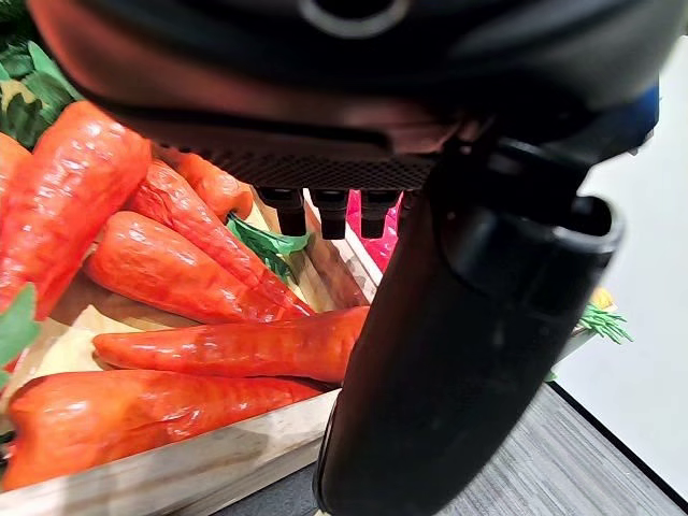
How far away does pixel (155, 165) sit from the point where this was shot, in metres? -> about 0.171 m
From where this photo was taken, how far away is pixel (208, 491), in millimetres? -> about 93 mm
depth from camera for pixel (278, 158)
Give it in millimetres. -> about 64 mm
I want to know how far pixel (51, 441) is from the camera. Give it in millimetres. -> about 85 mm
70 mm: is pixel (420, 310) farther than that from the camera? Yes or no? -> no
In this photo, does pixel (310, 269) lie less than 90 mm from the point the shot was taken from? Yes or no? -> no
